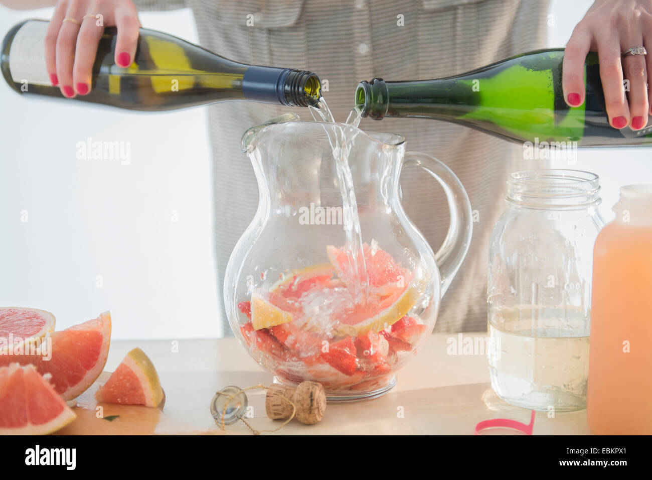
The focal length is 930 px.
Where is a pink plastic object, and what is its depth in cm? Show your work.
Location: (506, 425)
Opposite edges: (475, 426), (533, 425)
Size in the image = sqrt((533 - 475)^2 + (426 - 425)^2) = 58 px
True size: about 4.3 cm
Distance = focal length * true size / size in the image = 930 * 4.3 / 58 = 68.9 cm
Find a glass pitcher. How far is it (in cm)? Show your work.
Location: (338, 256)
Opposite edges: (338, 123), (338, 399)
Size in the image = 399 - 123 = 276 px
True size: about 21.6 cm
Distance = focal length * true size / size in the image = 930 * 21.6 / 276 = 72.8 cm
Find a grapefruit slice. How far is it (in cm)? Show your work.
Location: (386, 308)
Opposite edges: (352, 326), (427, 284)
Size in the image = sqrt((427 - 352)^2 + (326 - 284)^2) = 86 px
True size: about 6.6 cm
Distance = focal length * true size / size in the image = 930 * 6.6 / 86 = 71.4 cm
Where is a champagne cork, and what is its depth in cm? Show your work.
Location: (300, 399)
Opposite edges: (265, 401), (325, 401)
Size in the image = 325 - 265 = 60 px
True size: about 4.6 cm
Distance = focal length * true size / size in the image = 930 * 4.6 / 60 = 71.3 cm
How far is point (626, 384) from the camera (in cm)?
66.4
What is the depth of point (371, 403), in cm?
74.5
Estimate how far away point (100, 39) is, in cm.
88.6
